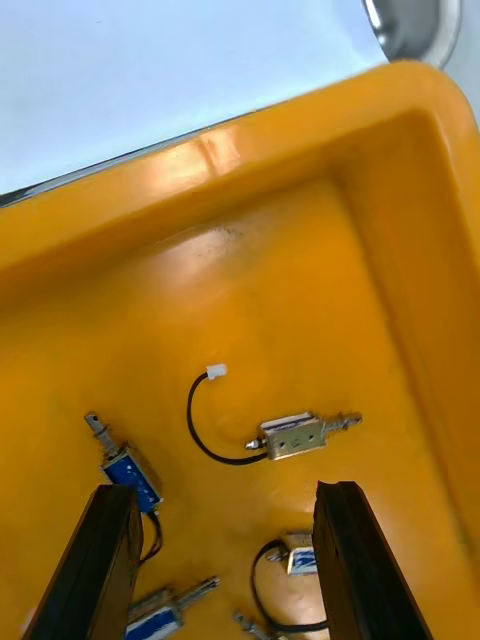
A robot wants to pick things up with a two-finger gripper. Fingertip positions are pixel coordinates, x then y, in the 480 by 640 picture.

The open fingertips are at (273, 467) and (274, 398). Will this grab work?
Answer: Yes

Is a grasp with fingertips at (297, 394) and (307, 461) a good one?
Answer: Yes

